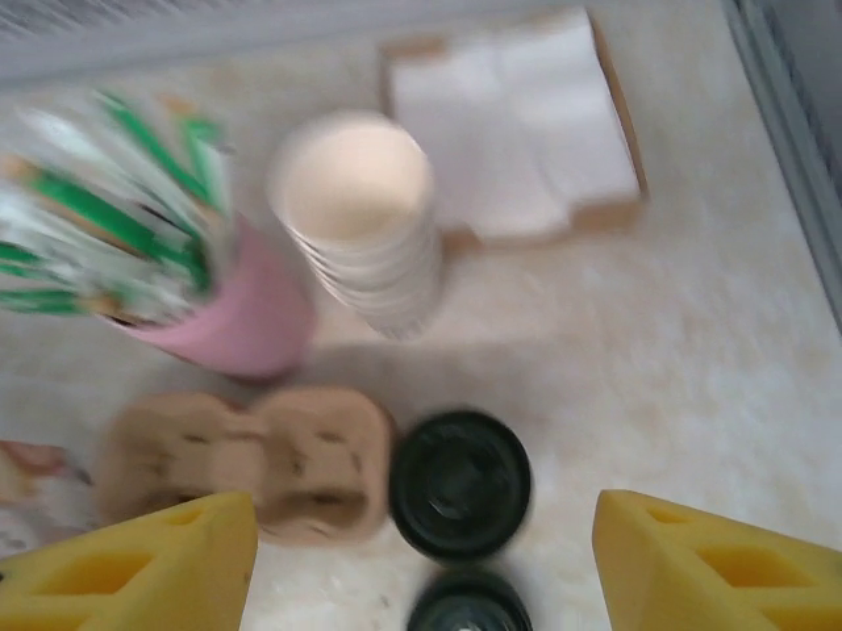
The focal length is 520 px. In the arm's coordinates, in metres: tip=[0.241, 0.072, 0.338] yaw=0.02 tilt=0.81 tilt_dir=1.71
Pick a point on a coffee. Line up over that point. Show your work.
Coffee: pixel (461, 485)
Spot straight below the gripper: (469, 511)
Gap right in the picture ≈ -0.004 m
Gap up in the picture ≈ 0.014 m
Picture right, in the arm's axes = (cos(yaw), sin(yaw)) = (cos(0.02), sin(0.02)) = (1.000, 0.020)
Picture up, in the arm's axes = (-sin(yaw), cos(yaw)) = (-0.020, 1.000)
Move = gap right × picture right + gap up × picture up = -0.004 × (1.000, 0.020) + 0.014 × (-0.020, 1.000) = (-0.004, 0.014) m
New position = tip + move = (0.241, 0.072) + (-0.004, 0.014) = (0.237, 0.086) m
Length of the move = √((-0.004)² + 0.014²) = 0.015 m
Lined up to begin with (within 0.02 m)? 0.015 < 0.02, so yes
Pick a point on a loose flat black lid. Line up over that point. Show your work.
Loose flat black lid: pixel (470, 609)
Spot straight below the gripper: (469, 511)
Gap right in the picture ≈ -0.004 m
Gap up in the picture ≈ -0.062 m
Picture right, in the arm's axes = (cos(yaw), sin(yaw)) = (cos(0.02), sin(0.02)) = (1.000, 0.020)
Picture up, in the arm's axes = (-sin(yaw), cos(yaw)) = (-0.020, 1.000)
Move = gap right × picture right + gap up × picture up = -0.004 × (1.000, 0.020) + (-0.062) × (-0.020, 1.000) = (-0.003, -0.062) m
New position = tip + move = (0.241, 0.072) + (-0.003, -0.062) = (0.238, 0.010) m
Length of the move = √((-0.003)² + (-0.062)²) = 0.062 m
Lined up to begin with (within 0.02 m)? 0.062 ≥ 0.02, so no
